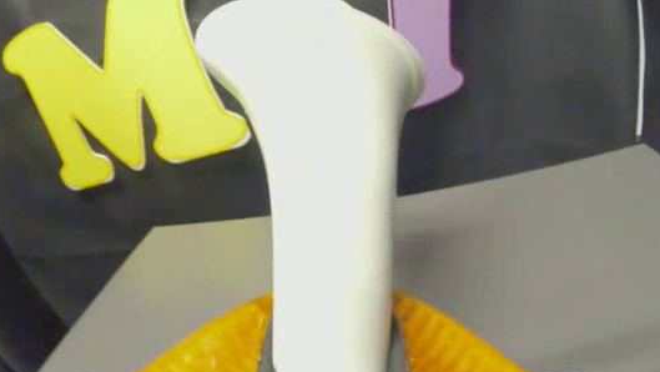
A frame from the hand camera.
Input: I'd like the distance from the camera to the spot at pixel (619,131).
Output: 20 in, roughly.
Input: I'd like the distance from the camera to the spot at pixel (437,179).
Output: 24 in, roughly.
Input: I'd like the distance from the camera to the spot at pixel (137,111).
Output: 21 in, roughly.
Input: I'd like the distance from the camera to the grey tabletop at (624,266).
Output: 8 in, roughly.
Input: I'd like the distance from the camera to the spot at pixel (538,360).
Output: 7 in, roughly.
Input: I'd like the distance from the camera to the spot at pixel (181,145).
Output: 22 in, roughly.
